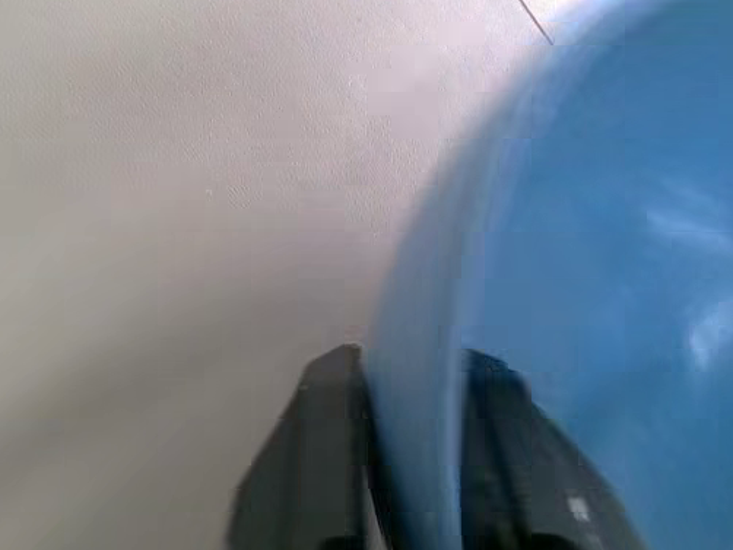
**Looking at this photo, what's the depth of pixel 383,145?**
141 millimeters

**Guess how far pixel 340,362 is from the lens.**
75 millimeters

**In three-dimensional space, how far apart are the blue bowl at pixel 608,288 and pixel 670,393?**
33 millimeters

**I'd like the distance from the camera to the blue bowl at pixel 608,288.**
134 millimeters

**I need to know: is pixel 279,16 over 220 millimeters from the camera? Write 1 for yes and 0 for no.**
0

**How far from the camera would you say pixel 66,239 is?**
104 millimeters

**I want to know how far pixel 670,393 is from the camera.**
142 millimeters

